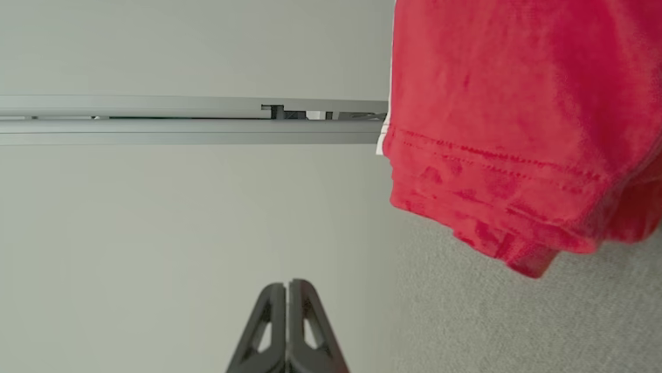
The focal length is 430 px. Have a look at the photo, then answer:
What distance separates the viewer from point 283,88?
27.05 inches

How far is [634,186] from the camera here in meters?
0.142

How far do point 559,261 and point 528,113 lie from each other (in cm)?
8.1

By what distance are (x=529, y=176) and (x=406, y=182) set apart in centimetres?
7.5

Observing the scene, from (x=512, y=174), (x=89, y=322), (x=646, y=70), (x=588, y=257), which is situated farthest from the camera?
(x=89, y=322)

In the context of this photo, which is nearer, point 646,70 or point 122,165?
point 646,70

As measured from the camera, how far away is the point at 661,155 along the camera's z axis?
0.140 meters

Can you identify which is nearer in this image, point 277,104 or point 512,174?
point 512,174

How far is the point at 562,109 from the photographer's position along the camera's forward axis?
0.148 meters

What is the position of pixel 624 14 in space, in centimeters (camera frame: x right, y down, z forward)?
(8.0, -4.7, 13.4)

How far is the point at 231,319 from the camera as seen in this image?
0.779 m

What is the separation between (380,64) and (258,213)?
0.989 feet

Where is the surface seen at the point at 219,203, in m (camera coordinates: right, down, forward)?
(-0.188, 0.028, 0.716)

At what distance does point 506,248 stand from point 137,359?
0.813m

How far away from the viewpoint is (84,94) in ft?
2.066

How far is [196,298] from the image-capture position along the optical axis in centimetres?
75.7

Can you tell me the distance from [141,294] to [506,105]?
735mm

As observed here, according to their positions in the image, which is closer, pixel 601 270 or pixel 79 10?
pixel 601 270

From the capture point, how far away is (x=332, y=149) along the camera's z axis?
725mm

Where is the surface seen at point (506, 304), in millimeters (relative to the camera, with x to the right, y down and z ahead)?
(96, 65, 241)

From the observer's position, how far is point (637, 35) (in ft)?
0.433

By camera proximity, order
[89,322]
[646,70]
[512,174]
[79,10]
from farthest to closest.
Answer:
[89,322] → [79,10] → [512,174] → [646,70]

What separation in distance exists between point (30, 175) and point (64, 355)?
35.7 cm
